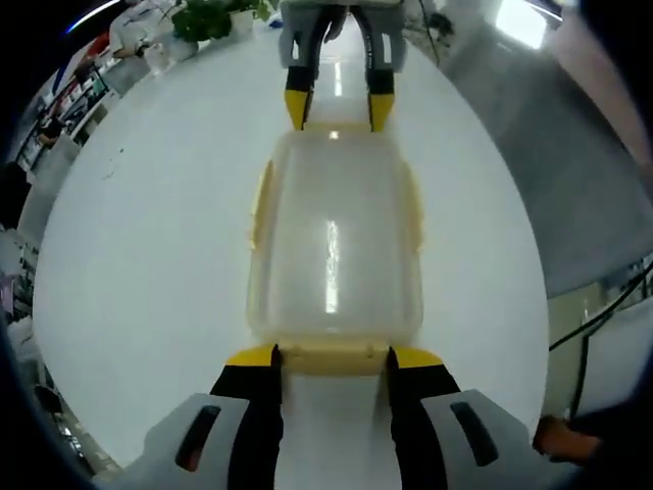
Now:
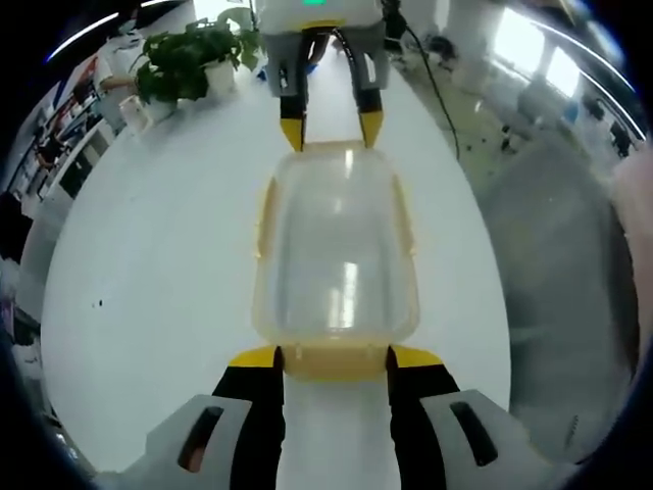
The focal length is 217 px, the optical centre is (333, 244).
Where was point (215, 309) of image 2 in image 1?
[241, 99]
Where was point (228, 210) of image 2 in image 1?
[256, 68]
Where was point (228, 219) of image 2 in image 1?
[256, 71]
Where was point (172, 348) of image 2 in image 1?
[192, 131]
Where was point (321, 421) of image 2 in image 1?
[322, 138]
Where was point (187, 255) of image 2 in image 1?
[221, 89]
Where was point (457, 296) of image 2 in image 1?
[428, 96]
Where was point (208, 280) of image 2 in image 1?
[238, 91]
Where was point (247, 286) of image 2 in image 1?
[269, 86]
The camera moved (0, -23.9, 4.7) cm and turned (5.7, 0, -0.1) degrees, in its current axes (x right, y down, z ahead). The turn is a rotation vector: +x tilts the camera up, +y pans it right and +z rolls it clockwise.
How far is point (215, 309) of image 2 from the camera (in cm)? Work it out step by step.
Same point in image 1: (241, 99)
Lens distortion: too large to triangulate
Estimated depth ~ 19.6 cm
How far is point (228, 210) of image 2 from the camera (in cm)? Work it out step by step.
Same point in image 1: (256, 68)
Lens distortion: too large to triangulate
Estimated depth ~ 25.4 cm
